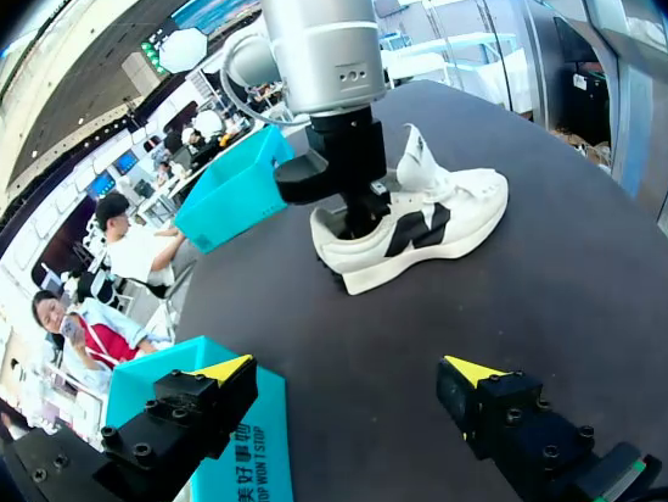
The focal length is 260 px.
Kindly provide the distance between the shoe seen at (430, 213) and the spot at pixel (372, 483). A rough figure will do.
0.31 m
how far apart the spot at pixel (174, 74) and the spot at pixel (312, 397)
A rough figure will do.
7.35 m
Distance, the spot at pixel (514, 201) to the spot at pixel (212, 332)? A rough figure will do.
0.59 m
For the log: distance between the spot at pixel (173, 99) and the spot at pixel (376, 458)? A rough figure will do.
7.41 m
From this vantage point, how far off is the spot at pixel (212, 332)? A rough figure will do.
0.45 m
